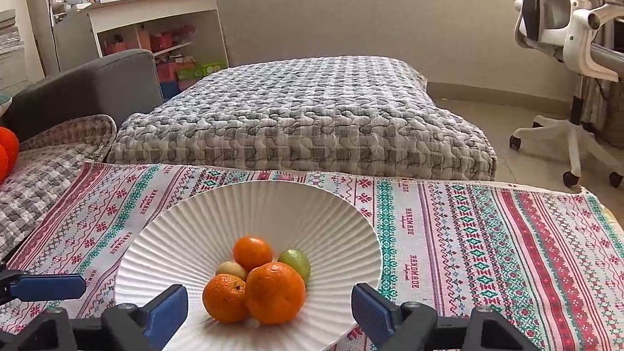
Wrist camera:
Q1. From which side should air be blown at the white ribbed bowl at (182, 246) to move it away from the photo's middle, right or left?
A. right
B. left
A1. A

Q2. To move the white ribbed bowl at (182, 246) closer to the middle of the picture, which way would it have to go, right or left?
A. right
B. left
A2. A

